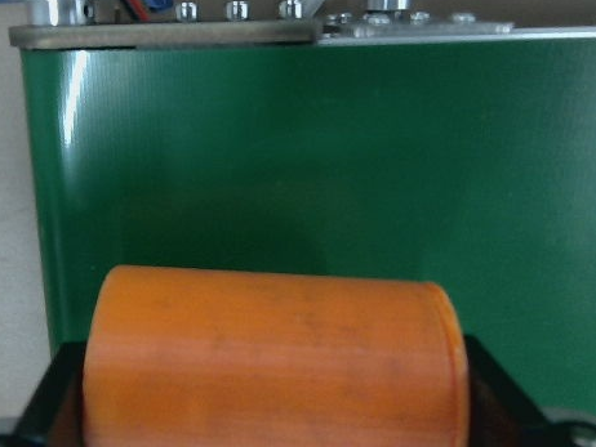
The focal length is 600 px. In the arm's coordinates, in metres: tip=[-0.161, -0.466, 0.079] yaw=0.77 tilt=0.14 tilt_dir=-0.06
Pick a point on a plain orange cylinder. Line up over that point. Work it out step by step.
Plain orange cylinder: at (205, 357)
Where the gripper would land: (262, 354)
Offset right in the picture ≈ -0.017 m
Offset up in the picture ≈ 0.017 m
Picture right, in the arm's axes = (cos(yaw), sin(yaw)) = (cos(0.77), sin(0.77)) = (0.718, 0.696)
Picture up, in the arm's axes = (-sin(yaw), cos(yaw)) = (-0.696, 0.718)
Move = offset right × picture right + offset up × picture up = -0.017 × (0.718, 0.696) + 0.017 × (-0.696, 0.718) = (-0.024, 0.000) m
New position = tip + move = (-0.161, -0.466) + (-0.024, 0.000) = (-0.185, -0.466) m
Distance to move = √((-0.024)² + 0.000²) = 0.024 m
Already lined up (within 0.02 m)? 0.024 ≥ 0.02, so no
